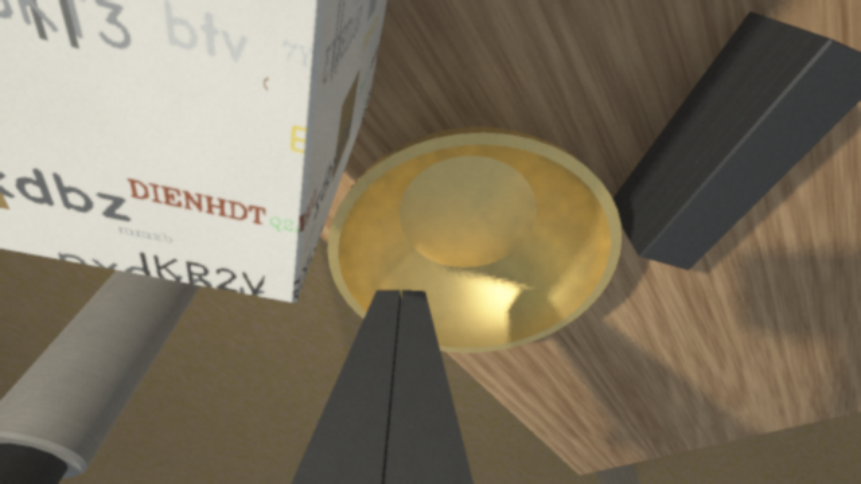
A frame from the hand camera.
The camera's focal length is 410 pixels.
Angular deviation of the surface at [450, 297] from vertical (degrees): 39
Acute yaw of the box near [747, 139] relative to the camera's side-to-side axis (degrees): 72
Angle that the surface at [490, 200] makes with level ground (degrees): 0
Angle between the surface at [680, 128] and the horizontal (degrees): 90
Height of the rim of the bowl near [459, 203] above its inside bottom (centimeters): 3.7
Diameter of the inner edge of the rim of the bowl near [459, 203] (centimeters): 11.5
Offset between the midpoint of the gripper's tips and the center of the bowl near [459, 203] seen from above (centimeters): 3.6
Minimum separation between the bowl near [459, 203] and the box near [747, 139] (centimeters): 0.7
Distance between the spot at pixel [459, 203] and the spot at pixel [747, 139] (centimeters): 11.2
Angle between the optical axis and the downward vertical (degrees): 39
